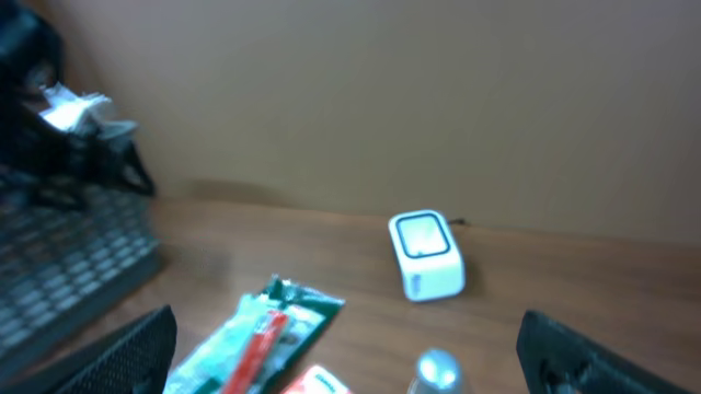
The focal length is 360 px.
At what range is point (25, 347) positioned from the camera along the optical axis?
516mm

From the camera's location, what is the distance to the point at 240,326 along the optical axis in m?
0.482

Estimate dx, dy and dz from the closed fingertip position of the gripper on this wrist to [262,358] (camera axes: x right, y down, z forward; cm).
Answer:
(-10.4, 16.5, 34.0)

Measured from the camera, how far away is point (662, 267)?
529 millimetres

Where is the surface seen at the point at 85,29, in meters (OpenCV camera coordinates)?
(-0.648, -0.416, 0.873)

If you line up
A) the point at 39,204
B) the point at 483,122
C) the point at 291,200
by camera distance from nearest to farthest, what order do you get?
the point at 39,204, the point at 483,122, the point at 291,200

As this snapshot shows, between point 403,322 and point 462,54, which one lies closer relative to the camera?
point 403,322

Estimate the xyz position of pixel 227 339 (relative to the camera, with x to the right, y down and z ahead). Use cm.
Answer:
(-16.1, 19.3, 47.5)

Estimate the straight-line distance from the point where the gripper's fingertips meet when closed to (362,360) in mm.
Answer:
404

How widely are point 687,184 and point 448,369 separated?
53.1cm

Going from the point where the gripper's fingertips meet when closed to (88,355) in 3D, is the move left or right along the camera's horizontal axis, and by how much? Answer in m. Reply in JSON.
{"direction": "left", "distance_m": 0.049}

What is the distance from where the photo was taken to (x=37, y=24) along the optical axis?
328 millimetres

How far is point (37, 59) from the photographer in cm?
33.3

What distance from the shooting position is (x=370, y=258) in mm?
646

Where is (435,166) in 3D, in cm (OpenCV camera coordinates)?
(16.7, -5.6, 67.1)

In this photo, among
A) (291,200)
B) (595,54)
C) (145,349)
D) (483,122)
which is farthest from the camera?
(291,200)

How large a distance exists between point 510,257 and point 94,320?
0.711 meters

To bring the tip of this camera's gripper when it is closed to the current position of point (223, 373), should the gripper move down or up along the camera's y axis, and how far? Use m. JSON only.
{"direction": "down", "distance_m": 0.181}

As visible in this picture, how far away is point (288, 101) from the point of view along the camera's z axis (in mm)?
735

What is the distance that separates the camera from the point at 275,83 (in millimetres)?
728

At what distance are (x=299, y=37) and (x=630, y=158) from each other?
58.5cm

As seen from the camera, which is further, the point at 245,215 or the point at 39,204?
the point at 245,215

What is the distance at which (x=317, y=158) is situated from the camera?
77.3 centimetres

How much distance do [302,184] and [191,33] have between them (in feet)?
1.318

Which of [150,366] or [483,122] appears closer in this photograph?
[150,366]

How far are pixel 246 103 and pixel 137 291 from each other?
43.6cm
